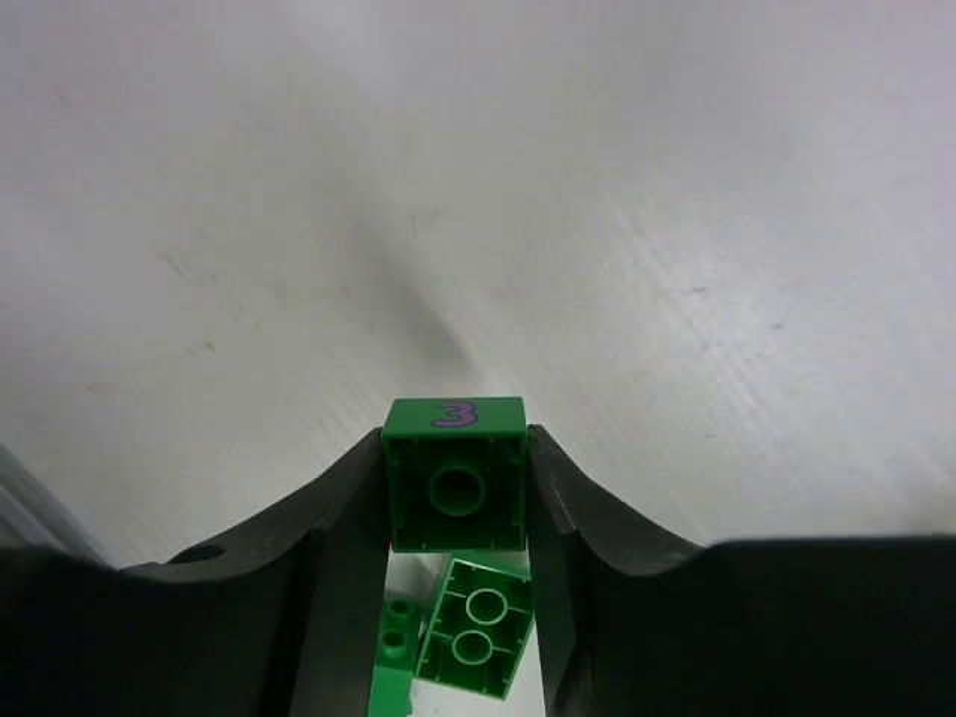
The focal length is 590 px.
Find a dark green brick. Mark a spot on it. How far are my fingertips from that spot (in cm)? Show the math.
Where the fingertips would meet: at (460, 439), depth ≈ 14.9 cm
Dark green brick: at (456, 451), depth ≈ 13.0 cm
Forward = object depth - fingertip depth = 13.0 - 14.9 = -1.9 cm
Right of the fingertips ≈ 0.0 cm
Down from the fingertips ≈ 0.0 cm
Straight-line distance = √(forward² + right² + down²) = √((-1.9)² + 0.0² + 0.0²) = 1.9 cm
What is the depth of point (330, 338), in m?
0.181
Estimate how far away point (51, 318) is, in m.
0.179
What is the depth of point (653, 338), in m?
0.181
